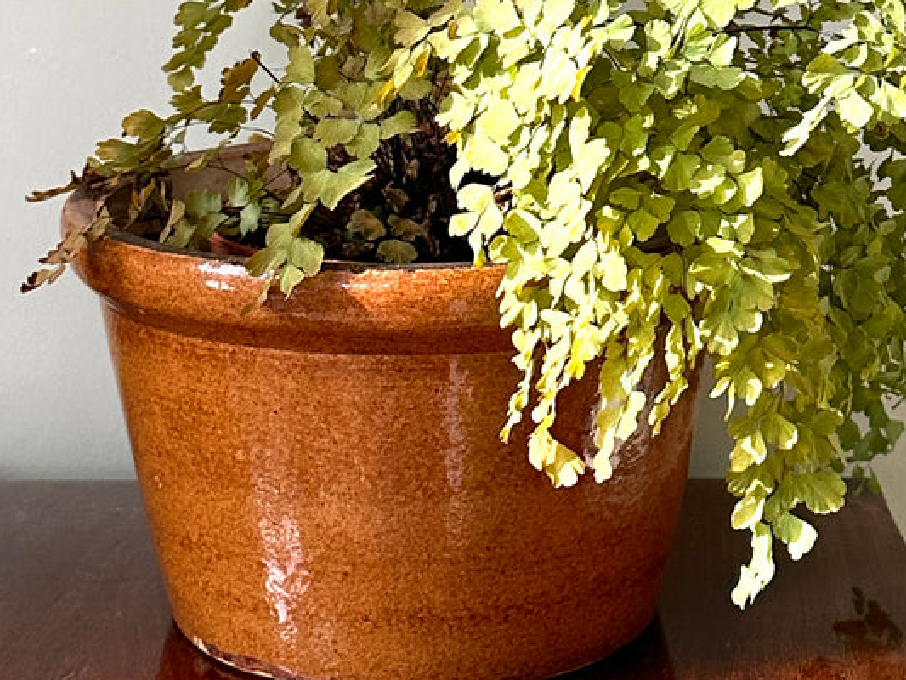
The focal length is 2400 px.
the brown glazed pot at pixel (373,478) span	22 centimetres
